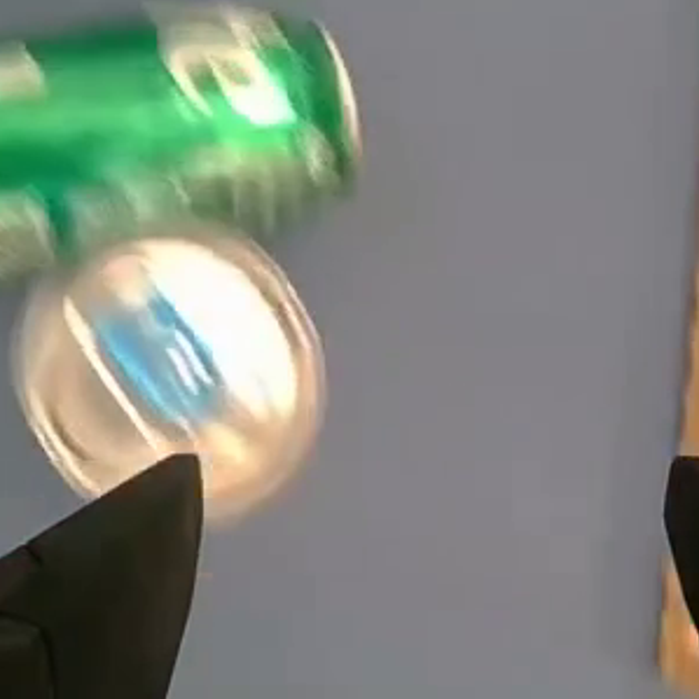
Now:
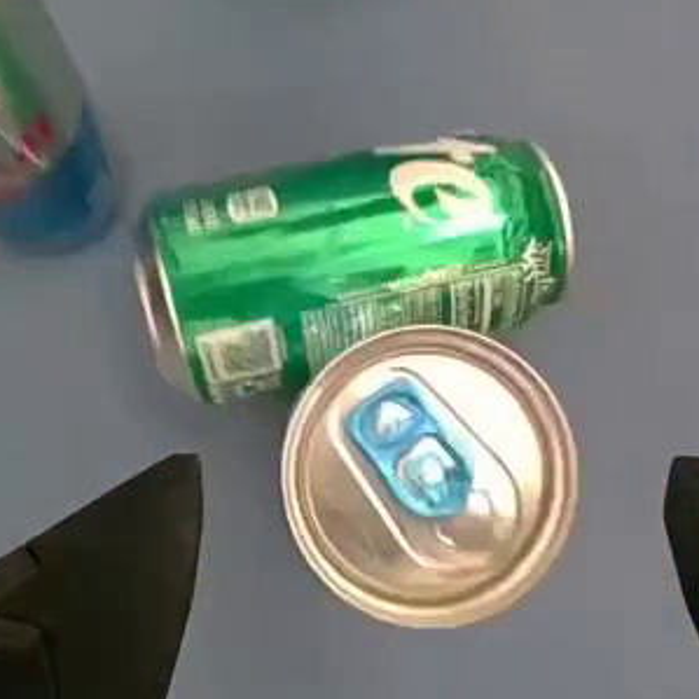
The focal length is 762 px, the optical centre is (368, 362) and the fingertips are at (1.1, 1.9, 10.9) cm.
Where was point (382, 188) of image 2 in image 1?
[155, 65]
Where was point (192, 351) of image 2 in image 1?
out of view
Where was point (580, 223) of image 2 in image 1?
[365, 115]
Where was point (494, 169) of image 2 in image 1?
[277, 54]
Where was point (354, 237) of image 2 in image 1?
[125, 116]
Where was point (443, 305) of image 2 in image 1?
[223, 195]
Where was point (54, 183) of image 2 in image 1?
out of view
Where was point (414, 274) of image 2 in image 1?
[192, 160]
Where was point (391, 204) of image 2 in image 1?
[165, 84]
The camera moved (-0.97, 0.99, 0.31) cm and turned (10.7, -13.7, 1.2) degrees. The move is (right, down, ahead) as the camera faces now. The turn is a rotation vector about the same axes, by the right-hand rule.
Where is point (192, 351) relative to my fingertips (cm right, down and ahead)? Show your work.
In image 1: out of view, so can't triangulate
Estimated depth ≈ 19.3 cm
Right of the camera = (x − centre x) × depth / focal length = (192 − 368) × 19.3 / 762 = -4.5 cm
Down from the camera = (y − centre y) × depth / focal length = (351 − 362) × 19.3 / 762 = -0.3 cm
From the fingertips = (right, down, depth) − fingertips = (-4.5, -0.3, 19.3) − (1.1, 1.9, 10.9) = (-5.6, -2.2, 8.4) cm
Is that point where the fingertips would close? no
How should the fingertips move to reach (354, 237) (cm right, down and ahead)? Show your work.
In image 1: (125, 116)
Lens distortion: small
Corrected for the turn = (125, 116) rotated by (-10.7, 13.7, -1.2) degrees = (318, 277)
Disparity in y = 277 − 237 = 40 px
Pixels from centre = 277 − 362 = -85 px
Depth = (focal length × move down − pixels from centre × move ahead) / disparity = (762 × 0.99 − (-85) × 0.31) / 40 = (754.38 − (-26.35)) / 40 = 780.73 / 40 = 19.5 cm
Right of the camera = (x − centre x) × depth / focal length = (354 − 368) × 19.5 / 762 = -0.4 cm
Down from the camera = (y − centre y) × depth / focal length = (237 − 362) × 19.5 / 762 = -3.2 cm
From the fingertips = (right, down, depth) − fingertips = (-0.4, -3.2, 19.5) − (1.1, 1.9, 10.9) = (-1.5, -5.1, 8.6) cm
Is that point where the fingertips would close? no
